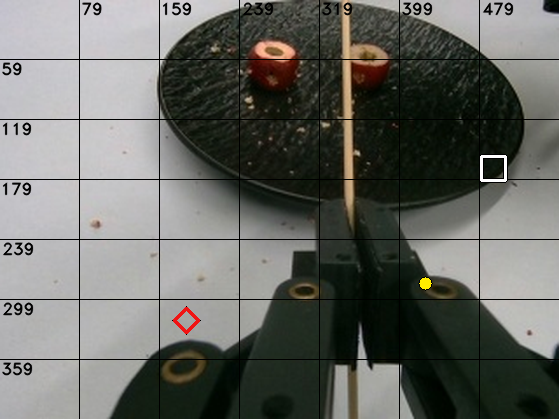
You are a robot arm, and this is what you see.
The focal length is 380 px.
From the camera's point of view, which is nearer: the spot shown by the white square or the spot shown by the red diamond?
The spot shown by the red diamond.
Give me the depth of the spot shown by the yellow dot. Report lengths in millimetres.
Approximately 69 mm.
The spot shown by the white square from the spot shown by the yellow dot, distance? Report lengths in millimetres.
Approximately 134 mm.
